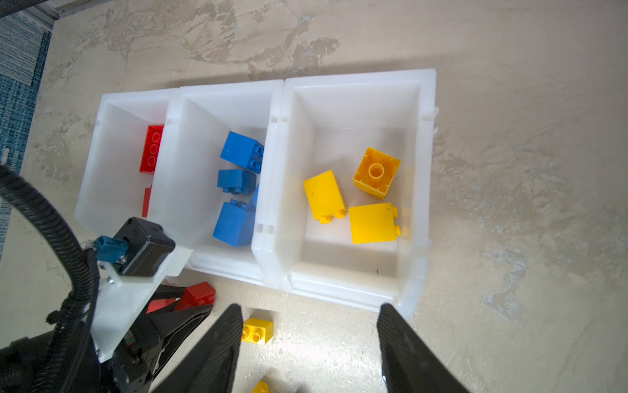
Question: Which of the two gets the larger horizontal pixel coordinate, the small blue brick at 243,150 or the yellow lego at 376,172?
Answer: The yellow lego.

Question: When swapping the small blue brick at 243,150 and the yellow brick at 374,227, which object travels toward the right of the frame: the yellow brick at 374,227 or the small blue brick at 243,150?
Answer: The small blue brick.

